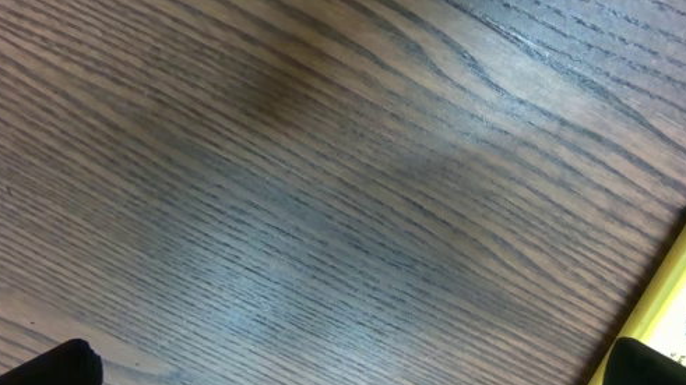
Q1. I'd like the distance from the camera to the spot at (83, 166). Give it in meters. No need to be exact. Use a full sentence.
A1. From the lens, the spot at (83, 166) is about 0.15 meters away.

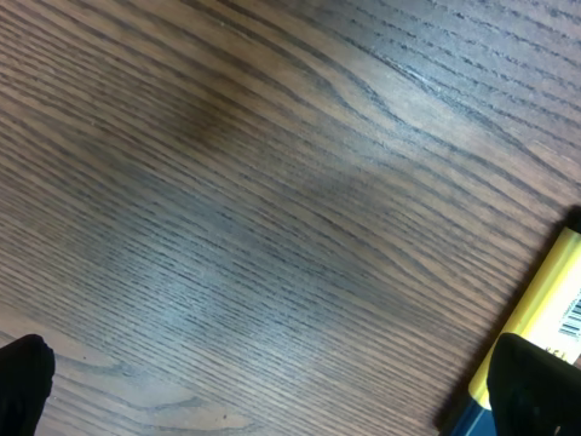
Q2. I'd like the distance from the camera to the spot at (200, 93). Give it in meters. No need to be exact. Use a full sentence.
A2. From the lens, the spot at (200, 93) is about 0.13 meters away.

